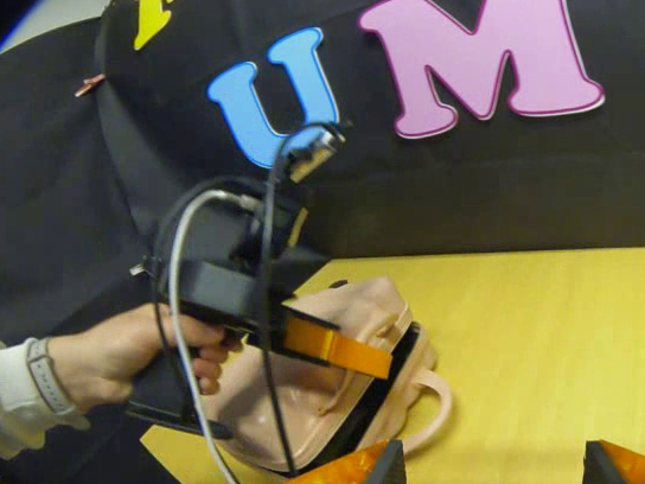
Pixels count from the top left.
### I want to know how far point (532, 310) is from the camera.
Maybe 53.1 cm.

### Judging by depth only, is the suitcase at (320, 386) nearer to the viewer than point (203, 446)? Yes or no?
yes

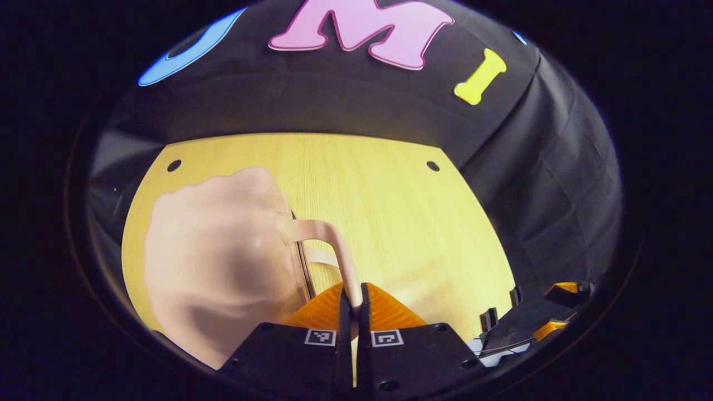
### I want to know how far point (335, 296) is from the camera.
Maybe 11.0 cm.

### Judging by depth only, is point (457, 106) nearer to the viewer than point (320, 88)? Yes or no?
no

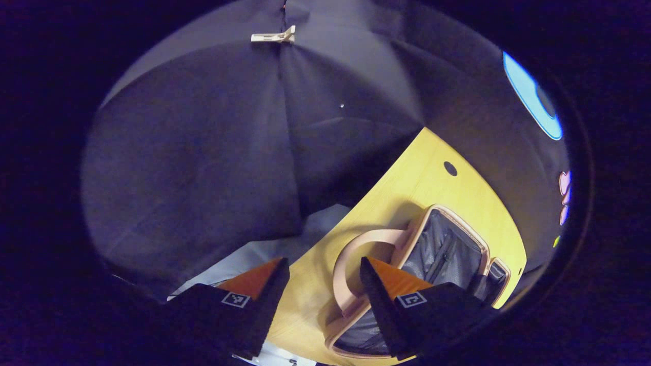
### I want to know how far point (314, 179) is from the camera.
Maybe 56.2 cm.

### Judging by depth only, is the pale floor at (264, 249) nearer to the viewer than point (299, 165)? Yes or no?
no

